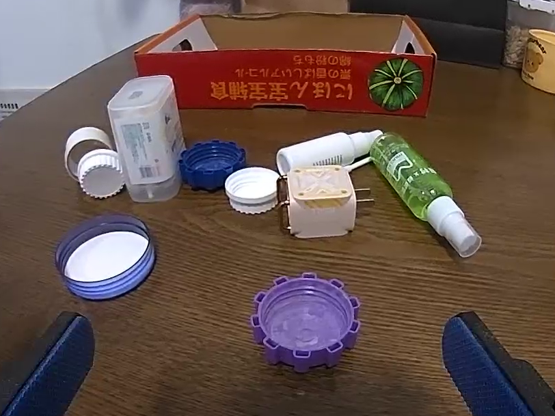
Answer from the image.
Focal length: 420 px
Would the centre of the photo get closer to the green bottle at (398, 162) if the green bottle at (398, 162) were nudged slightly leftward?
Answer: yes
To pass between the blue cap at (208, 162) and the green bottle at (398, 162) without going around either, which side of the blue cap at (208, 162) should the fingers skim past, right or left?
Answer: right
